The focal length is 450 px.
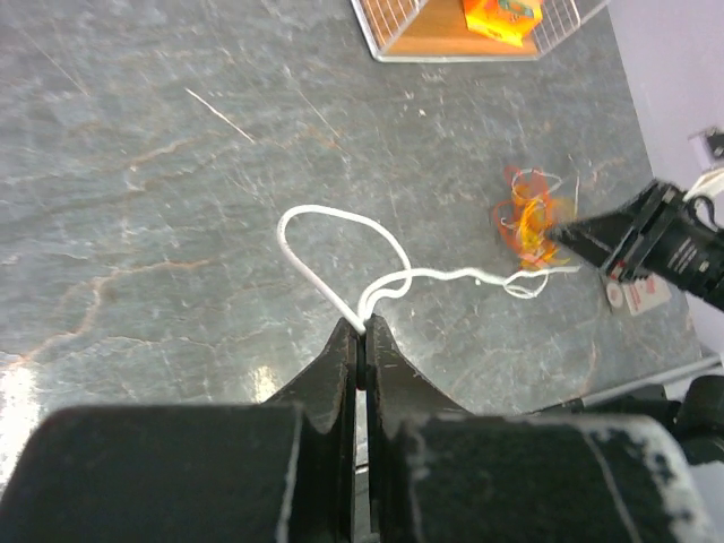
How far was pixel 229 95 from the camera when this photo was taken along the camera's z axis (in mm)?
390

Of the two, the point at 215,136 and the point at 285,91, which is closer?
the point at 215,136

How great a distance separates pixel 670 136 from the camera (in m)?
0.766

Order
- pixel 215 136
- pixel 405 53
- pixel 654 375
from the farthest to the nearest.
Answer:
1. pixel 654 375
2. pixel 405 53
3. pixel 215 136

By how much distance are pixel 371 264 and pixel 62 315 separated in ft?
0.816

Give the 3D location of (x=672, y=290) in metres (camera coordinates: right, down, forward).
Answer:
(0.487, 0.028, 0.704)

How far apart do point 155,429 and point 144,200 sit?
0.347m

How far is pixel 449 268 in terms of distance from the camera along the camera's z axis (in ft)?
1.559

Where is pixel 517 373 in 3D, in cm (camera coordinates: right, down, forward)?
(16.5, 11.3, 49.1)

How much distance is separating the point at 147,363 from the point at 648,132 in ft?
2.831

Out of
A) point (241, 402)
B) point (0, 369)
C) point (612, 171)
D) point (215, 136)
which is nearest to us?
point (0, 369)

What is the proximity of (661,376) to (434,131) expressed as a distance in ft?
1.579

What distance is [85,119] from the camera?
0.327 meters

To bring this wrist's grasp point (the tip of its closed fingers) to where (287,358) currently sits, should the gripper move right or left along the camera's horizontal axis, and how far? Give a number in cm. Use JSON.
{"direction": "left", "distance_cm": 6.4}

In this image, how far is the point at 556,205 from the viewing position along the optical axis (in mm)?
595

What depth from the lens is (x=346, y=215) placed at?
1.383ft

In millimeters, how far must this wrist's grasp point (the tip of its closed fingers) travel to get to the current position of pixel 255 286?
234

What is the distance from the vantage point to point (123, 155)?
336mm

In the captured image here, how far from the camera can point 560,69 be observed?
0.680 m

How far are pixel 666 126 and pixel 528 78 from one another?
32.6 centimetres

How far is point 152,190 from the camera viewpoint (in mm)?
340

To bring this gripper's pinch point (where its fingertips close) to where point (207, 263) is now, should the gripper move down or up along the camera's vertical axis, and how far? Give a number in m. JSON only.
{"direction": "up", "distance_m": 0.027}

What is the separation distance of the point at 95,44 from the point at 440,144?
34.1 cm

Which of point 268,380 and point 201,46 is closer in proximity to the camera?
point 268,380

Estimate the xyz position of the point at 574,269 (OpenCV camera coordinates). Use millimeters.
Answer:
(271, -4, 585)

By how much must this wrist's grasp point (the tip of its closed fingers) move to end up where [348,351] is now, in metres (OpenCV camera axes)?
(-0.003, 0.000, -0.037)

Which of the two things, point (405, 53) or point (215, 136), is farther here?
point (405, 53)
